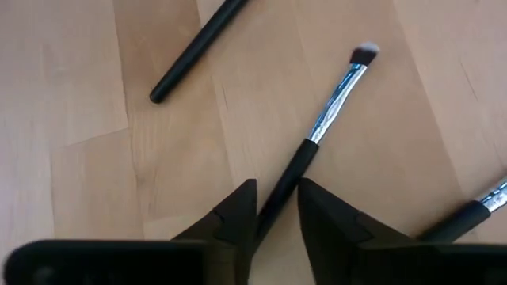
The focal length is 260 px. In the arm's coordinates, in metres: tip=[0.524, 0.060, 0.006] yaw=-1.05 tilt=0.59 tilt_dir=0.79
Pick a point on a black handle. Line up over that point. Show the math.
Black handle: at (472, 214)
Where the gripper would land: (279, 189)
Offset right in the picture ≈ 0.074 m
Offset up in the picture ≈ -0.010 m
Picture right, in the arm's axes = (cos(yaw), sin(yaw)) = (cos(-1.05), sin(-1.05)) = (0.498, -0.867)
Picture up, in the arm's axes = (-sin(yaw), cos(yaw)) = (0.867, 0.498)
Move = offset right · picture right + offset up · picture up = 0.074 · (0.498, -0.867) + (-0.010) · (0.867, 0.498) = (0.028, -0.069) m
New position = tip + move = (0.524, 0.060) + (0.028, -0.069) = (0.552, -0.009) m
Length of the move = √(0.028² + (-0.069)²) = 0.074 m
Lined up already (within 0.02 m)? 0.074 ≥ 0.02, so no
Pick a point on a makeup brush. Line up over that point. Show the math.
Makeup brush: at (365, 52)
Where the gripper would land: (279, 189)
Offset right in the picture ≈ 0.041 m
Offset up in the picture ≈ 0.062 m
Picture right, in the arm's axes = (cos(yaw), sin(yaw)) = (cos(-1.05), sin(-1.05)) = (0.498, -0.867)
Picture up, in the arm's axes = (-sin(yaw), cos(yaw)) = (0.867, 0.498)
Move = offset right · picture right + offset up · picture up = 0.041 · (0.498, -0.867) + 0.062 · (0.867, 0.498) = (0.074, -0.005) m
New position = tip + move = (0.524, 0.060) + (0.074, -0.005) = (0.598, 0.055) m
Length of the move = √(0.074² + (-0.005)²) = 0.074 m
Lined up already (within 0.02 m)? 0.074 ≥ 0.02, so no
